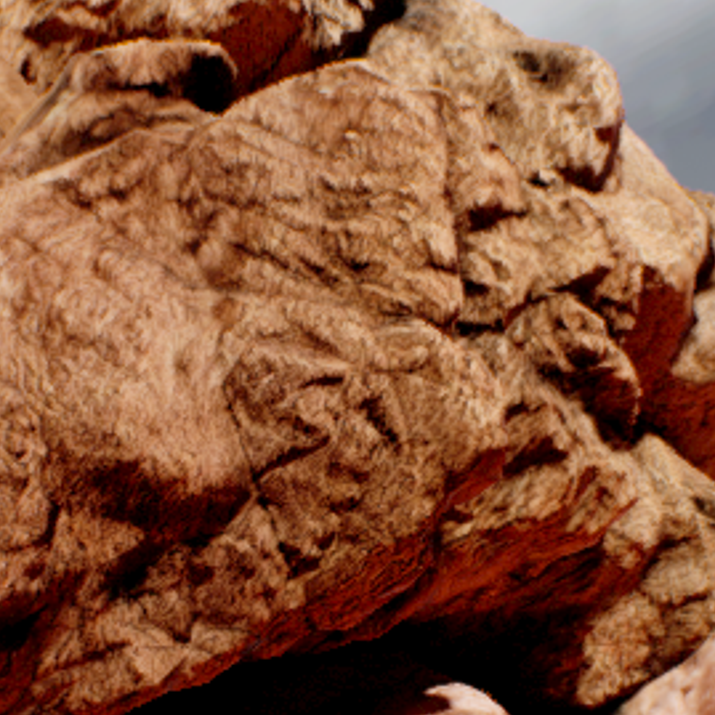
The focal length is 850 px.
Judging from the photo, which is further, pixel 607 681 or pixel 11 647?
pixel 607 681

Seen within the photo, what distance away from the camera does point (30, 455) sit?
1022 centimetres

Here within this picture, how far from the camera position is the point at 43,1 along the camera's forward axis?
57.0 ft

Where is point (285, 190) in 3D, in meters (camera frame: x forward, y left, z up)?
(12.57, 1.04, 2.22)

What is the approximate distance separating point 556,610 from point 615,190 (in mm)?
8261

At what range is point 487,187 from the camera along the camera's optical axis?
1377 cm

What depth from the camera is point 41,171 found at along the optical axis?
43.6 ft

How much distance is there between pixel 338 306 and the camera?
465 inches

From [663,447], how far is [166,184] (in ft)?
37.9

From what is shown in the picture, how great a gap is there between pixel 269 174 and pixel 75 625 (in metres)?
6.77

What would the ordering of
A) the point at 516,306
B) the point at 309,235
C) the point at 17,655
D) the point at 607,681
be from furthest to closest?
the point at 607,681 > the point at 516,306 > the point at 309,235 > the point at 17,655

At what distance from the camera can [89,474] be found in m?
10.4

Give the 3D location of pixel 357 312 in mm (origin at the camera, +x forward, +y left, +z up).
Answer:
(11851, 29, 523)

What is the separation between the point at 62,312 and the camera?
431 inches

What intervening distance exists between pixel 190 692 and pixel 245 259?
807 centimetres

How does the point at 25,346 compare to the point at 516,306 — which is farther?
the point at 516,306

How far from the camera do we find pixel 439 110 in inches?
547

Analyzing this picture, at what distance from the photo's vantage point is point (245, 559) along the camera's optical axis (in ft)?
36.9

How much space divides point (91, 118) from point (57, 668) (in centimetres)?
850

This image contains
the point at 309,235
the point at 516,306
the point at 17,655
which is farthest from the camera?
the point at 516,306

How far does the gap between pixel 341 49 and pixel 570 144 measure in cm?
516

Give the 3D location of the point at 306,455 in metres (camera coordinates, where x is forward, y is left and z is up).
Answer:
(11.22, 0.69, -1.34)

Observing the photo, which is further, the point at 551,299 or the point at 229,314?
the point at 551,299
